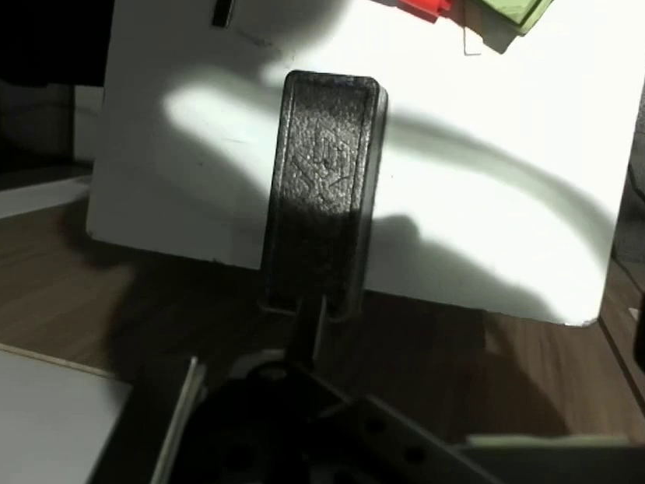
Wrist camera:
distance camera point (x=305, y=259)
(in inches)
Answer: Somewhere near 12.1 inches.
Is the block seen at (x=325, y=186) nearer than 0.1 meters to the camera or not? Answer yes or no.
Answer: No
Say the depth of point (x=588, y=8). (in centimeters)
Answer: Approximately 27.5 centimeters.
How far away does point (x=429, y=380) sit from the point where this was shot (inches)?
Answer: 22.9 inches from the camera.
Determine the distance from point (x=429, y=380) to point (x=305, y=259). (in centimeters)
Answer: Roughly 32.8 centimeters.
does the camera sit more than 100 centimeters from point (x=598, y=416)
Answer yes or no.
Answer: No
